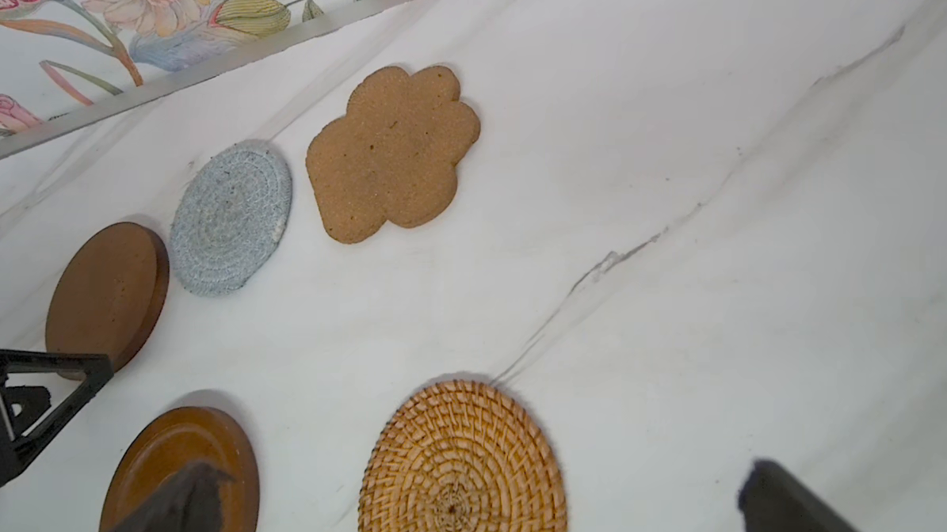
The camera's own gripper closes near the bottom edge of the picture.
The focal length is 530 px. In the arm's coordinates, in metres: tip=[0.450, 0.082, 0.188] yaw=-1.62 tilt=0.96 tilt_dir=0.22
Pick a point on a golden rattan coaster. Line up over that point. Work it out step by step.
Golden rattan coaster: pixel (460, 506)
Going straight down, the gripper lands at: (616, 484)
Gap right in the image ≈ -0.076 m
Gap up in the image ≈ -0.011 m
Image right, in the arm's axes = (cos(yaw), sin(yaw)) = (cos(-1.62), sin(-1.62)) = (-0.049, -0.999)
Image up, in the arm's axes = (-sin(yaw), cos(yaw)) = (0.999, -0.049)
Move = gap right * image right + gap up * image up = -0.076 * (-0.049, -0.999) + (-0.011) * (0.999, -0.049) = (-0.007, 0.076) m
New position = tip + move = (0.450, 0.082) + (-0.007, 0.076) = (0.443, 0.158) m
Length of the move = sqrt((-0.007)^2 + 0.076^2) = 0.076 m
Lined up already (within 0.02 m)? 0.076 >= 0.02, so no
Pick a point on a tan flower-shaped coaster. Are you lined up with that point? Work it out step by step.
Tan flower-shaped coaster: pixel (380, 160)
Going straight down, the gripper lands at: (616, 484)
Gap right in the image ≈ -0.131 m
Gap up in the image ≈ 0.173 m
Image right, in the arm's axes = (cos(yaw), sin(yaw)) = (cos(-1.62), sin(-1.62)) = (-0.049, -0.999)
Image up, in the arm's axes = (-sin(yaw), cos(yaw)) = (0.999, -0.049)
Move = gap right * image right + gap up * image up = -0.131 * (-0.049, -0.999) + 0.173 * (0.999, -0.049) = (0.179, 0.122) m
New position = tip + move = (0.450, 0.082) + (0.179, 0.122) = (0.629, 0.204) m
Length of the move = sqrt(0.179^2 + 0.122^2) = 0.217 m
Lined up (within 0.02 m)? 0.217 >= 0.02, so no
